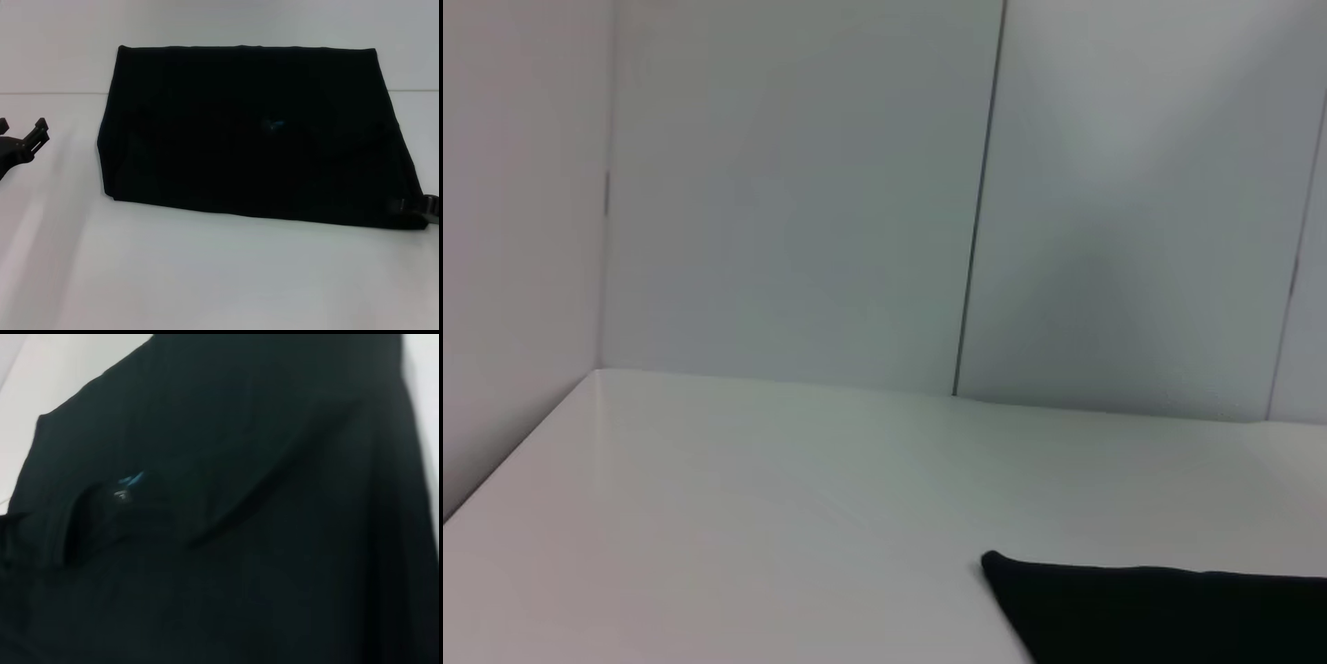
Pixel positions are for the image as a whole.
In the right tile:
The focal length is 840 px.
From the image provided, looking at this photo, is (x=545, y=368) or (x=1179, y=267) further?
(x=1179, y=267)

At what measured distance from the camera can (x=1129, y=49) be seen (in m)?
0.912

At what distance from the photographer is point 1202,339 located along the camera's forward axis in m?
0.980

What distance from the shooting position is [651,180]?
88.0 centimetres

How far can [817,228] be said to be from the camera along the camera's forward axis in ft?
2.991

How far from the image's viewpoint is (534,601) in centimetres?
42.3

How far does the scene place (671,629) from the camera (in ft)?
1.349

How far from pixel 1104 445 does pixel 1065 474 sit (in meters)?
0.127

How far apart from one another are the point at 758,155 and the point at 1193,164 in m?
0.479

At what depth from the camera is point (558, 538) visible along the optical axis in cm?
49.8

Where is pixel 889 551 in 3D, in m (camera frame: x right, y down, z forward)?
(0.009, 0.134, 0.528)

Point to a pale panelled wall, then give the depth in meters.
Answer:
[857, 208], 0.912 meters

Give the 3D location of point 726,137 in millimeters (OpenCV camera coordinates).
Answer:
(-156, -208, 882)

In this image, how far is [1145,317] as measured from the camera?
969mm

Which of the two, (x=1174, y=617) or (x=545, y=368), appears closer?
(x=1174, y=617)

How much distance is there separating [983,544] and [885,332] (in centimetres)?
41.6

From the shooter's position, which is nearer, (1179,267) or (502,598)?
(502,598)

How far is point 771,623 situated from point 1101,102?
2.295 feet
